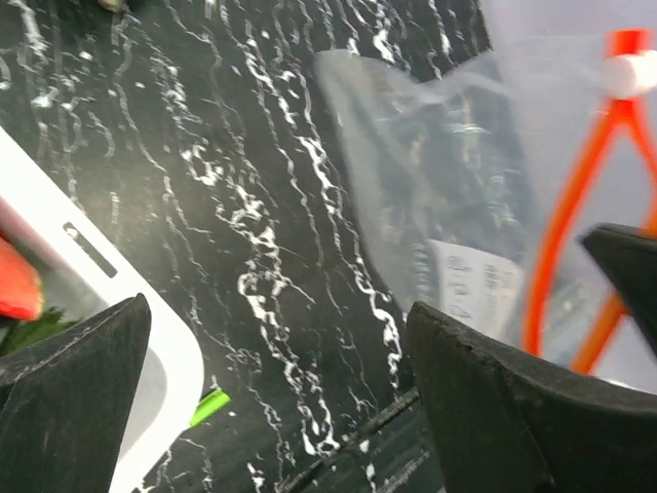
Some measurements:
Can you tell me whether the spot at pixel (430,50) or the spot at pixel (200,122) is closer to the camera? spot at pixel (200,122)
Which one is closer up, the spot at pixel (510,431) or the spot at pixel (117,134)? spot at pixel (510,431)
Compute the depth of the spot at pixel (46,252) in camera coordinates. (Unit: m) 0.217
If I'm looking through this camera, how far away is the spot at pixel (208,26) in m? 0.430
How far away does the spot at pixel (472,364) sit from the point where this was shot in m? 0.098
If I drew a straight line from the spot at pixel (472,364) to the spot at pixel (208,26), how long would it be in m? 0.439
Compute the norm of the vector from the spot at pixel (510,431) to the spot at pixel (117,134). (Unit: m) 0.383
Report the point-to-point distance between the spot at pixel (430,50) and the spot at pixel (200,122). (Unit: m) 0.368
